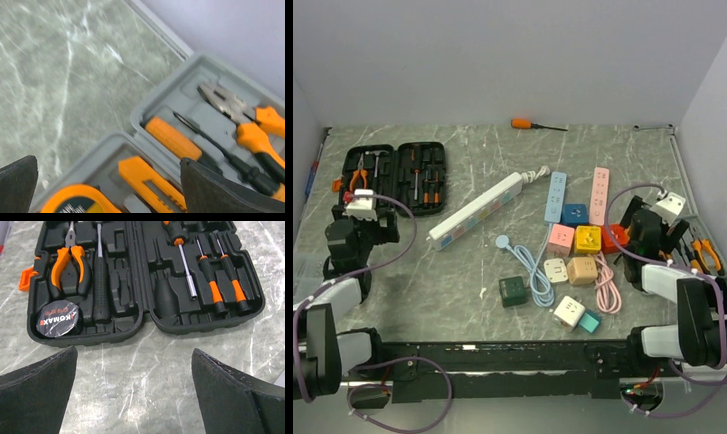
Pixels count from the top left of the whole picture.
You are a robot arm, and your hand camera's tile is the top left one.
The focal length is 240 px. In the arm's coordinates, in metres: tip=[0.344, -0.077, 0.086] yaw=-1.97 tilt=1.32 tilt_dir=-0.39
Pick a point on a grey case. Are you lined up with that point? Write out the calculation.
Grey case: at (155, 111)
Spot straight below the gripper: (113, 186)
Gap right in the image ≈ 0.040 m
Gap up in the image ≈ 0.072 m
Image right, in the arm's axes = (cos(yaw), sin(yaw)) = (cos(-1.97), sin(-1.97)) = (-0.389, -0.921)
Image up, in the arm's axes = (-sin(yaw), cos(yaw)) = (0.921, -0.389)
Move = gap right * image right + gap up * image up = 0.040 * (-0.389, -0.921) + 0.072 * (0.921, -0.389) = (0.051, -0.065) m
Goal = tip + move = (0.344, -0.077) + (0.051, -0.065) = (0.395, -0.142) m
Length of the move = sqrt(0.051^2 + (-0.065)^2) = 0.083 m
Lined up (within 0.02 m)? 0.083 >= 0.02, so no
